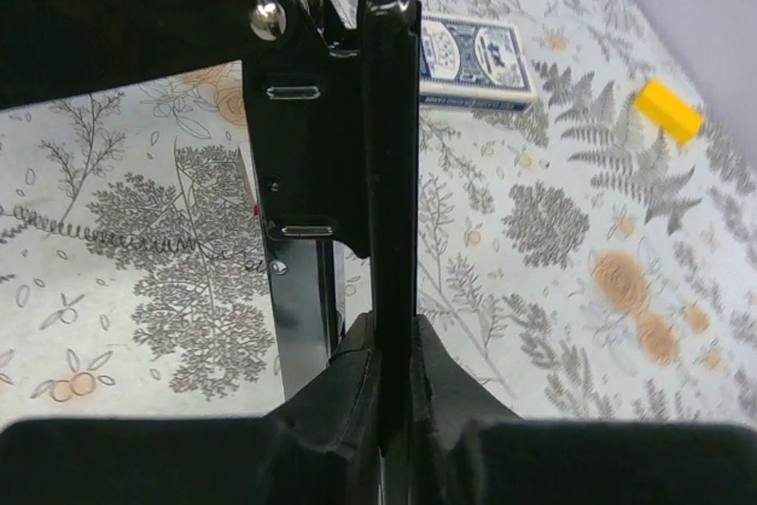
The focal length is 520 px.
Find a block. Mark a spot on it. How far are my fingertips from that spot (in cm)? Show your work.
Where the fingertips would meet: pixel (395, 326), depth: about 14.9 cm
Block: pixel (673, 114), depth: about 38.5 cm
Ahead = object depth - fingertip depth = 38.5 - 14.9 = 23.6 cm
Right of the fingertips: about 20.4 cm
Down from the fingertips: about -12.8 cm
Straight-line distance = sqrt(ahead^2 + right^2 + down^2) = sqrt(23.6^2 + 20.4^2 + (-12.8)^2) = 33.7 cm
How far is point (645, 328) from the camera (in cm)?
31.9
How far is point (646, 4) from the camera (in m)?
0.44
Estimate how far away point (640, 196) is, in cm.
36.0
